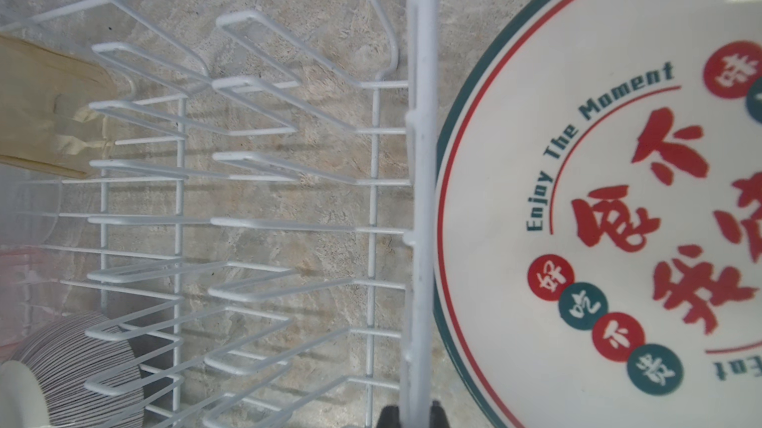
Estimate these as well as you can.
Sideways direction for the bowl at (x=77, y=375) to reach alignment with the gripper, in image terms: right.
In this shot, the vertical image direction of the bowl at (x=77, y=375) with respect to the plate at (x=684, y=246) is down.
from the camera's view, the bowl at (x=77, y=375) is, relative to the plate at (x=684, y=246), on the left.
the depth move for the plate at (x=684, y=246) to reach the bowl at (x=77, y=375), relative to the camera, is farther
